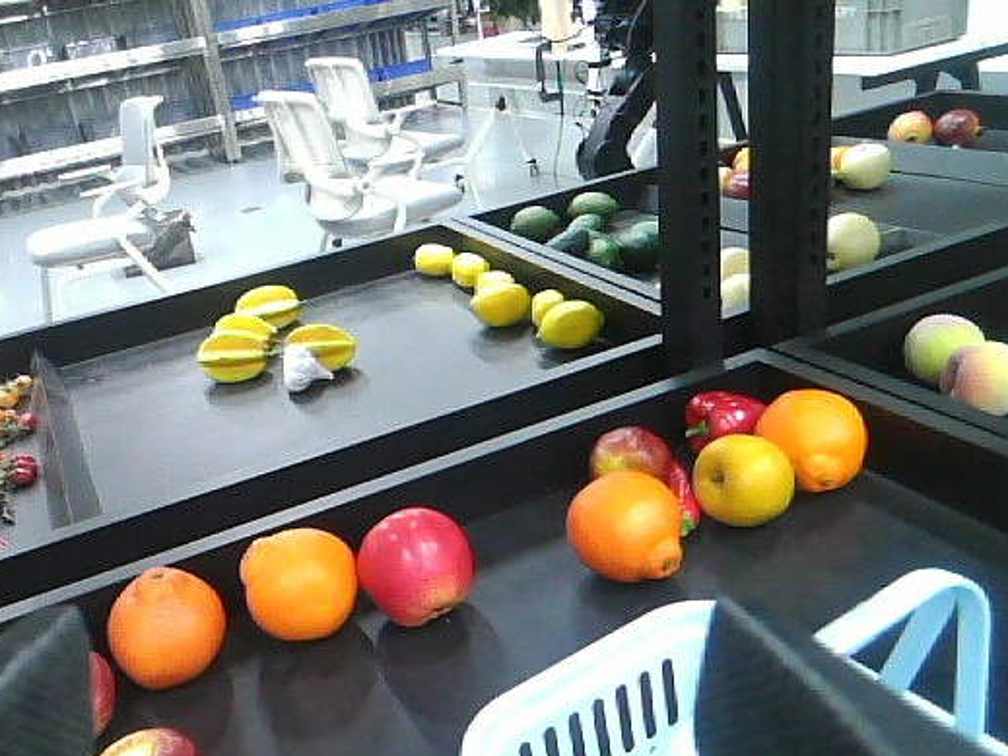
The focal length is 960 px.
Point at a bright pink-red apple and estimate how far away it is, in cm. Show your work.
Position in the image: (414, 558)
Edges: (372, 600), (461, 528)
Apparent span = √((461 − 372)² + (600 − 528)²) = 114 px
True span ≈ 9.2 cm
Distance from the camera = focal length × true span / apparent span = 960 × 9.2 / 114 = 77.5 cm
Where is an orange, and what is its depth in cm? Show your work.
Position in the image: (169, 620)
Edges: (126, 586), (207, 667)
Apparent span = √((207 − 126)² + (667 − 586)²) = 115 px
True span ≈ 9.0 cm
Distance from the camera = focal length × true span / apparent span = 960 × 9.0 / 115 = 75.1 cm
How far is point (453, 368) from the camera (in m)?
1.263
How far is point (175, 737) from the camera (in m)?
0.625
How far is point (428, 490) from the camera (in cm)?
89.1
